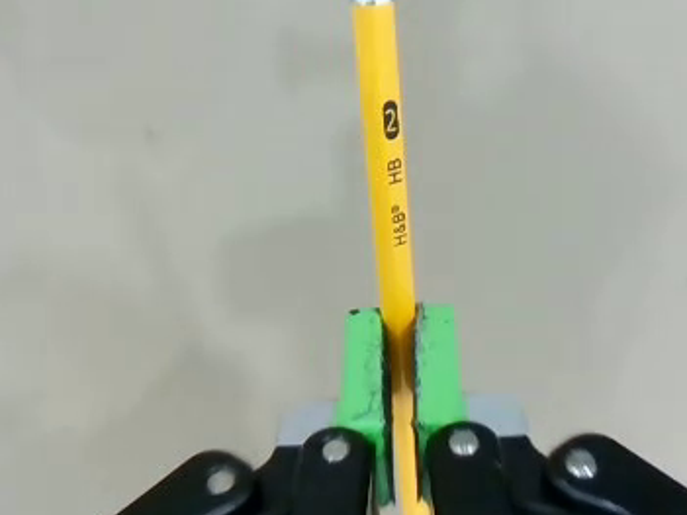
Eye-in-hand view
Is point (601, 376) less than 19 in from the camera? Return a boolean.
true

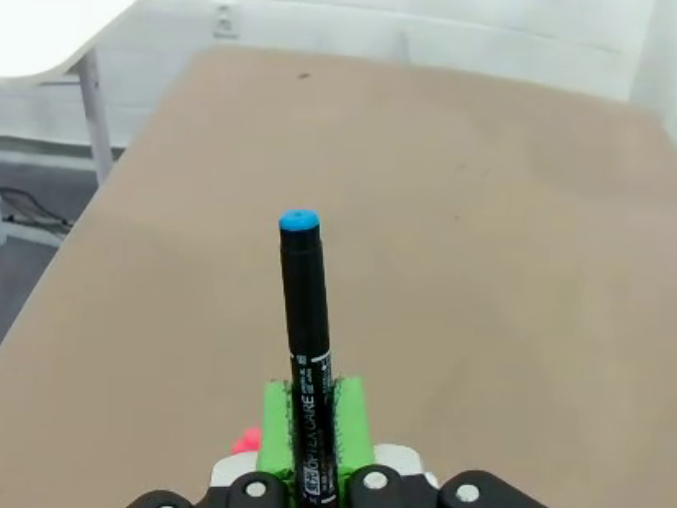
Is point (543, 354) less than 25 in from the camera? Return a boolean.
true

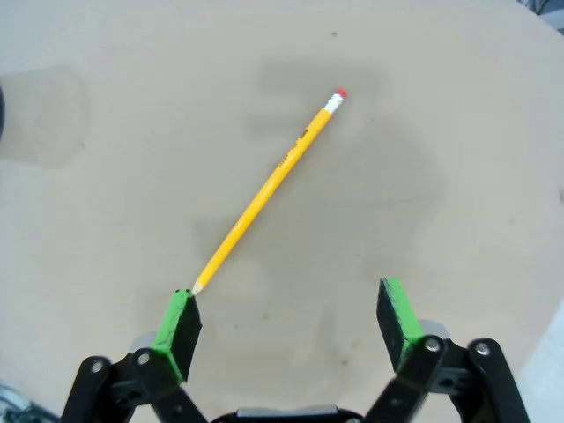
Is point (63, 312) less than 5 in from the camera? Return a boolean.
false

